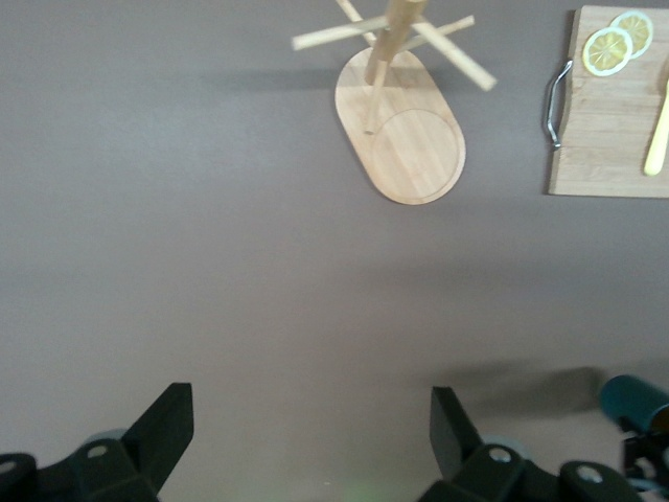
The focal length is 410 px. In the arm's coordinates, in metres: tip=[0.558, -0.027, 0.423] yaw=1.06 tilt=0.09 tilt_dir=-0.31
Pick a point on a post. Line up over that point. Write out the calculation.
Post: at (398, 21)
Going straight down, the gripper lands at: (325, 244)
Offset right in the image ≈ 0.063 m
Offset up in the image ≈ 0.207 m
Image right, in the arm's axes = (cos(yaw), sin(yaw)) = (cos(1.06), sin(1.06)) = (0.489, 0.872)
Image up, in the arm's axes = (-sin(yaw), cos(yaw)) = (-0.872, 0.489)
Move = offset right × image right + offset up × image up = 0.063 × (0.489, 0.872) + 0.207 × (-0.872, 0.489) = (-0.150, 0.156) m
Target = tip + move = (0.558, -0.027) + (-0.150, 0.156) = (0.408, 0.129) m
Distance to move = √((-0.150)² + 0.156²) = 0.216 m
Lined up already (within 0.02 m)? 0.216 ≥ 0.02, so no
